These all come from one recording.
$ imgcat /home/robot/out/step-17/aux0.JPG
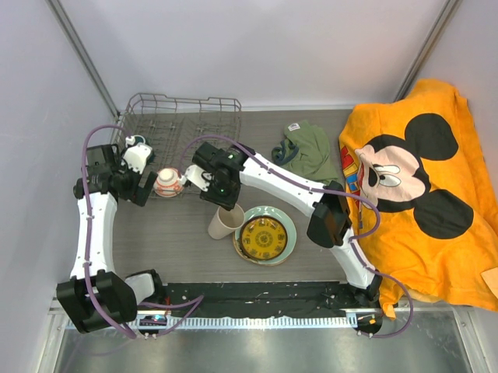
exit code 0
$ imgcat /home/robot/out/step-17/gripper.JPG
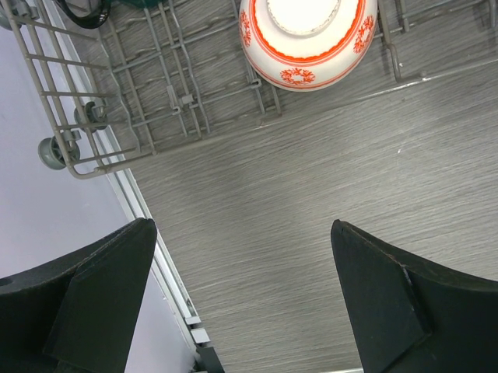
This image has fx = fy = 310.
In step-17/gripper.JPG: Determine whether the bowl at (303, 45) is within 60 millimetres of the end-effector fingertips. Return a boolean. False
